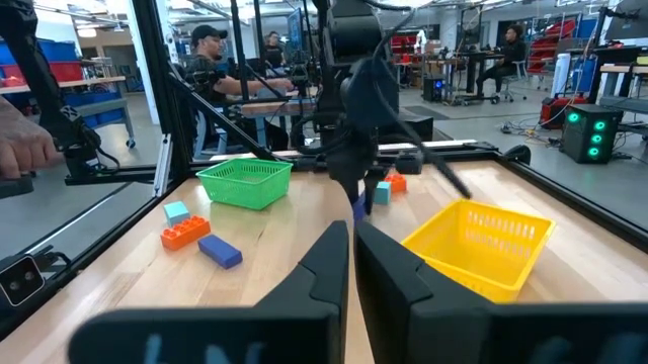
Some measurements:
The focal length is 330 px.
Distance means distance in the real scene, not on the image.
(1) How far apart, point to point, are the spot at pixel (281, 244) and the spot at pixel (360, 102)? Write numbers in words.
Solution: nine inches
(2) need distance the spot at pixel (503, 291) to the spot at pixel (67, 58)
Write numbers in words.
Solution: one hundred seventy-five inches
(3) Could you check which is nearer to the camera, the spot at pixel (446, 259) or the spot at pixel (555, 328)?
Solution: the spot at pixel (555, 328)
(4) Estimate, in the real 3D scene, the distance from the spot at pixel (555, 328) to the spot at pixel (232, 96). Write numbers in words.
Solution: eighty-four inches
